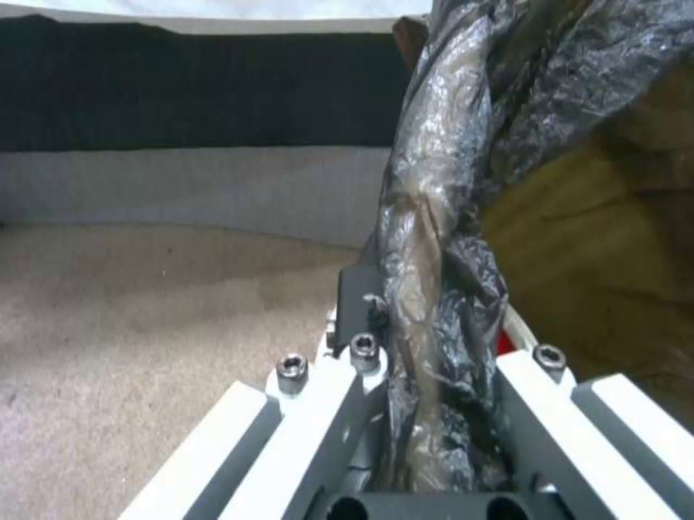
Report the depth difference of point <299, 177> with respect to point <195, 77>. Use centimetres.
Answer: 13.1 cm
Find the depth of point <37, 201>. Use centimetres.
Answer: 55.6 cm
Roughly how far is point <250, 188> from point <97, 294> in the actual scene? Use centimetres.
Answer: 26.2 cm
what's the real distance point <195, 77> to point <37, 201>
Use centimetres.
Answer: 36.4 cm
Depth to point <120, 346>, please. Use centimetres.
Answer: 48.3 cm
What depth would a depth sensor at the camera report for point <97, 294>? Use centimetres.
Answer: 53.1 cm
